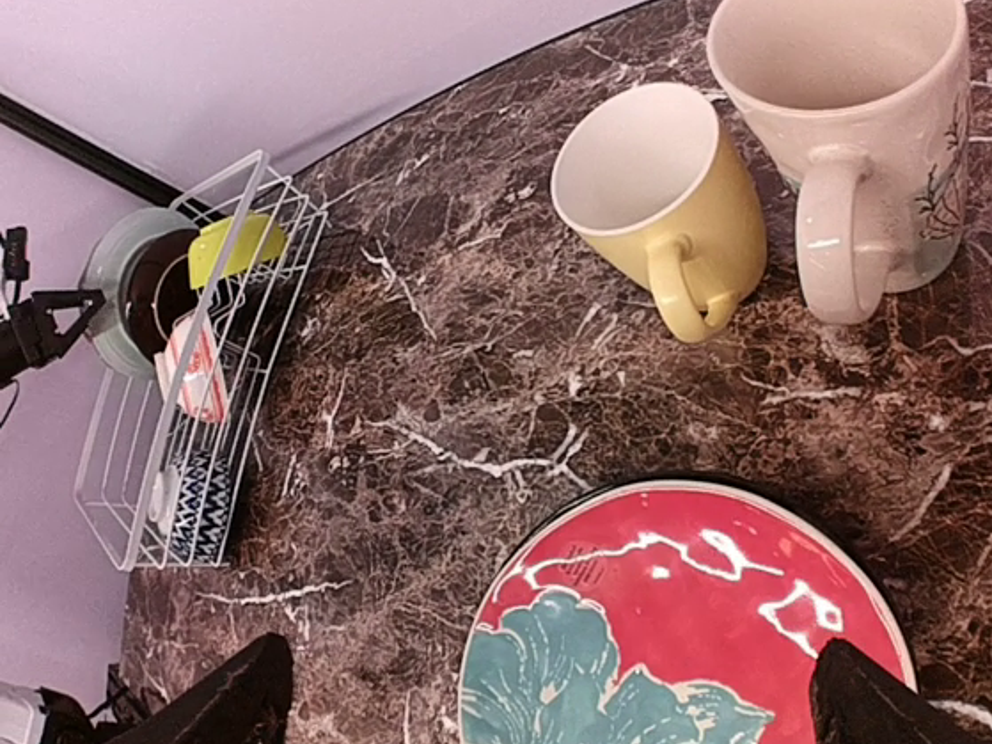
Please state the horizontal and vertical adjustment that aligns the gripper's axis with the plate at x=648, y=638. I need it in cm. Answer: Shift 4 centimeters right and 13 centimeters down.
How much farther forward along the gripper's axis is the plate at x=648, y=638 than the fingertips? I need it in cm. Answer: About 12 centimeters.
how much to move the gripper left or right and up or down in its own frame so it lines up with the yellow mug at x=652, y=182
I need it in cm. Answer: Shift 5 centimeters right and 5 centimeters up.
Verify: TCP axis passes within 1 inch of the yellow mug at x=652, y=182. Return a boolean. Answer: False
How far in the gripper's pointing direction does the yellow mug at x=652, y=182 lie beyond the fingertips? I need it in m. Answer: About 0.23 meters, forward only.
